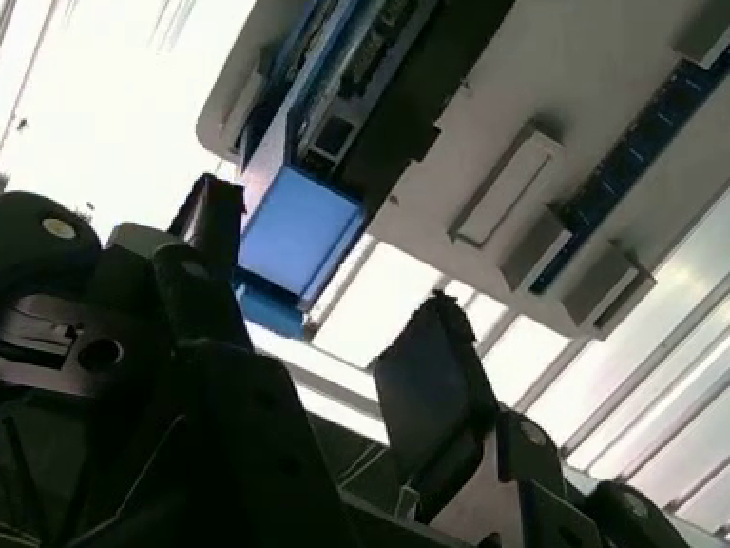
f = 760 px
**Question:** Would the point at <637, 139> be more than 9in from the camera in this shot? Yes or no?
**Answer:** yes

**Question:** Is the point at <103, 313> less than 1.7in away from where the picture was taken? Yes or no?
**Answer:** no

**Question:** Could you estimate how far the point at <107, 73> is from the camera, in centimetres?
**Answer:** 30.4cm

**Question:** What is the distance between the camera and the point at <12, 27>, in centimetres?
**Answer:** 29.2cm

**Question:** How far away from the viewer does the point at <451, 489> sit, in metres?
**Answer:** 0.122m

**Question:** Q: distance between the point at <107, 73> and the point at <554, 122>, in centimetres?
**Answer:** 18.3cm

